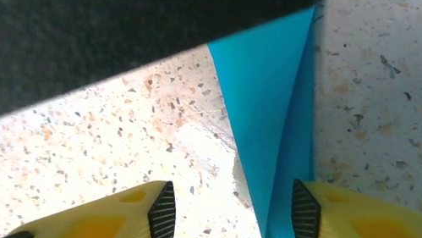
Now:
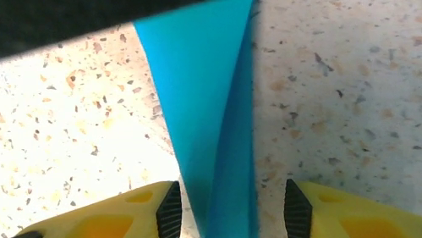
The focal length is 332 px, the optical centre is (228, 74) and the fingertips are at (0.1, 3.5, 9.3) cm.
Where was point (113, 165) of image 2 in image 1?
[186, 161]
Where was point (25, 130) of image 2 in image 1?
[111, 128]
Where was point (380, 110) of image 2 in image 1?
out of view
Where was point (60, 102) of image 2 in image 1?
[139, 103]
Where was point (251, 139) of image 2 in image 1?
[312, 140]
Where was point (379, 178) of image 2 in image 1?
out of view
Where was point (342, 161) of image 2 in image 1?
[412, 165]
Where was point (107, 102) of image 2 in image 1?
[180, 103]
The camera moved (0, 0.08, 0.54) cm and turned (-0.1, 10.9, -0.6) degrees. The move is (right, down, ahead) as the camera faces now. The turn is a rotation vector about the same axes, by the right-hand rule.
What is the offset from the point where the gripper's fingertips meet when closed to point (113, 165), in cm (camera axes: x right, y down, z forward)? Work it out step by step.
In image 1: (186, 161)
Lens distortion: small
With the camera's turn undone = (186, 161) rotated by (0.1, -10.9, 0.6) degrees = (118, 163)
Parallax in x = 118 - 113 = 5 px, too small to triangulate
Depth: about 11.0 cm
Right of the camera = (x - centre x) * depth / focal length = (113 - 228) * 11.0 / 332 = -3.8 cm
Down from the camera = (y - centre y) * depth / focal length = (165 - 74) * 11.0 / 332 = 3.0 cm
Offset = (right, down, depth) - fingertips = (-3.8, 3.0, 11.0) - (0.1, 3.5, 9.3) = (-3.9, -0.5, 1.7) cm
Between the fingers? no
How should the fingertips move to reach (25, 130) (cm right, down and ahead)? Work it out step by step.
In image 1: (111, 128)
Lens distortion: small
With the camera's turn undone = (111, 128) rotated by (0.1, -10.9, 0.6) degrees = (33, 131)
Parallax in x = 33 - 25 = 8 px, too small to triangulate
Depth: about 11.8 cm
Right of the camera = (x - centre x) * depth / focal length = (25 - 228) * 11.8 / 332 = -7.2 cm
Down from the camera = (y - centre y) * depth / focal length = (130 - 74) * 11.8 / 332 = 2.0 cm
Offset = (right, down, depth) - fingertips = (-7.2, 2.0, 11.8) - (0.1, 3.5, 9.3) = (-7.3, -1.5, 2.5) cm
Between the fingers? no
